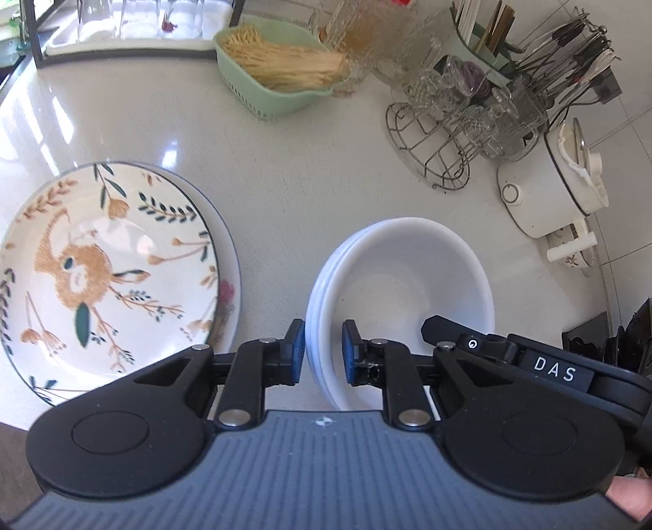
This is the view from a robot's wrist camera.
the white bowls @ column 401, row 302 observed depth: 0.185 m.
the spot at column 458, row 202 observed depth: 0.422 m.
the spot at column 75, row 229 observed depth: 0.177 m.
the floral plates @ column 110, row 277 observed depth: 0.181 m.
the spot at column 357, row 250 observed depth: 0.141 m.
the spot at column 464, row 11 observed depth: 0.318 m.
